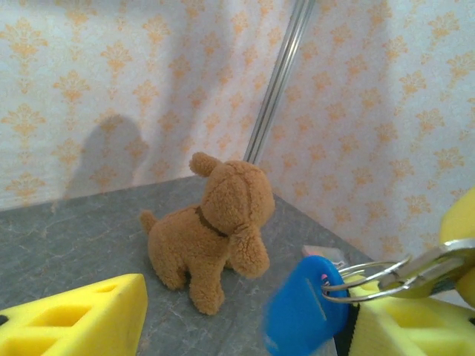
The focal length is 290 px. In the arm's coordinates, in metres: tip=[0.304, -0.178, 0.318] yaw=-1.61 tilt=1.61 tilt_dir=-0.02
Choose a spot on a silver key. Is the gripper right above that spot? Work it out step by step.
Silver key: pixel (434, 265)
Spot straight below the gripper: below the image
Offset right in the image ≈ 0.031 m
Offset up in the image ≈ -0.024 m (measured parallel to the ground, though from here the point appears above the landing spot)
Image right, in the arm's axes = (cos(yaw), sin(yaw)) = (cos(-1.61), sin(-1.61)) = (-0.039, -0.999)
Image up, in the arm's axes = (-sin(yaw), cos(yaw)) = (0.999, -0.039)
Move = offset right · image right + offset up · image up = 0.031 · (-0.039, -0.999) + (-0.024) · (0.999, -0.039) = (-0.025, -0.030) m
New position = tip + move = (0.304, -0.178) + (-0.025, -0.030) = (0.279, -0.208) m
Distance to move = √((-0.025)² + (-0.030)²) = 0.039 m
Lined up (within 0.02 m)? 0.039 ≥ 0.02, so no
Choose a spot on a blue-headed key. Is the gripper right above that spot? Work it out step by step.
Blue-headed key: pixel (306, 310)
Spot straight below the gripper: below the image
Offset right in the image ≈ 0.021 m
Offset up in the image ≈ -0.006 m (measured parallel to the ground, though from here the point appears above the landing spot)
Image right, in the arm's axes = (cos(yaw), sin(yaw)) = (cos(-1.61), sin(-1.61)) = (-0.039, -0.999)
Image up, in the arm's axes = (-sin(yaw), cos(yaw)) = (0.999, -0.039)
Move = offset right · image right + offset up · image up = 0.021 · (-0.039, -0.999) + (-0.006) · (0.999, -0.039) = (-0.007, -0.021) m
New position = tip + move = (0.304, -0.178) + (-0.007, -0.021) = (0.297, -0.199) m
Distance to move = √((-0.007)² + (-0.021)²) = 0.022 m
Lined up (within 0.02 m)? 0.022 ≥ 0.02, so no
